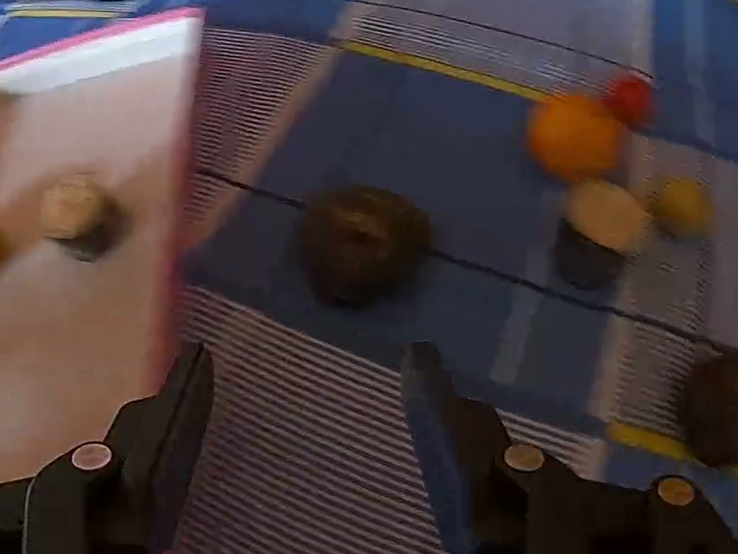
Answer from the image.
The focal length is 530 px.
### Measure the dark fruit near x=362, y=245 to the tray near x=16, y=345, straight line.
around 14.8 centimetres

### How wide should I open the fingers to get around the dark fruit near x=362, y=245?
around 4.6 centimetres

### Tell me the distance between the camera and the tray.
around 19.4 centimetres

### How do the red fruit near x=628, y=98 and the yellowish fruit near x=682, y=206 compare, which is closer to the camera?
the yellowish fruit

